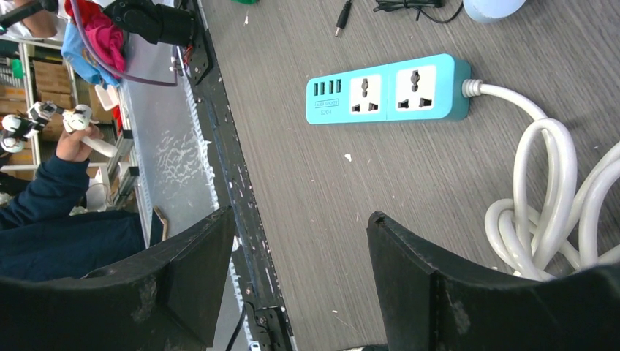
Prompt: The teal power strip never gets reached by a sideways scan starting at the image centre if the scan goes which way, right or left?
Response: left

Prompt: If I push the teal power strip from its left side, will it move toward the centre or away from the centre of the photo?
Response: away from the centre

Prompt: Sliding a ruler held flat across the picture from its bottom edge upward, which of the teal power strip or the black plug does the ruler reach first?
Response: the teal power strip

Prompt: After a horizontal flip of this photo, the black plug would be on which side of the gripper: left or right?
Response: left

